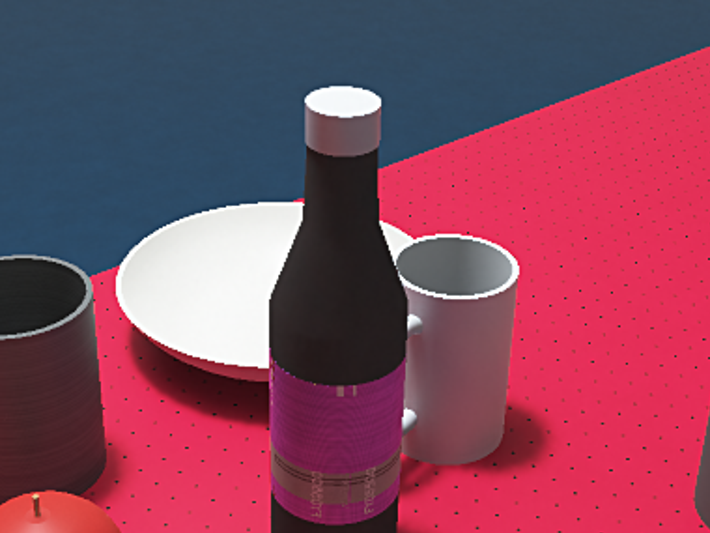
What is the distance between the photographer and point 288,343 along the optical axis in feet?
1.846

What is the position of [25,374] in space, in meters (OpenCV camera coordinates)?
(-0.152, 0.050, 0.625)

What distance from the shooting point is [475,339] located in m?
0.666

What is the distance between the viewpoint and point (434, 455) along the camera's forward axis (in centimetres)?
70.1

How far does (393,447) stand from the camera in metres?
0.597

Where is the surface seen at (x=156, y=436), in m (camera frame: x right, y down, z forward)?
(-0.106, 0.091, 0.719)

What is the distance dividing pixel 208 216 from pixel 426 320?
0.241m

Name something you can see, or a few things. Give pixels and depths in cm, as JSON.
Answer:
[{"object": "mug", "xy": [12, 384], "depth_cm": 62.6}, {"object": "bottle", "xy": [337, 361], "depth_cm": 55.7}]

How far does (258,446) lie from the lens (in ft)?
2.341

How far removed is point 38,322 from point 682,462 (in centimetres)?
34.5

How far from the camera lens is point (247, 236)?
0.865 metres

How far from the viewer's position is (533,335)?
0.813m

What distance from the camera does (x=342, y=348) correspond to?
554 mm
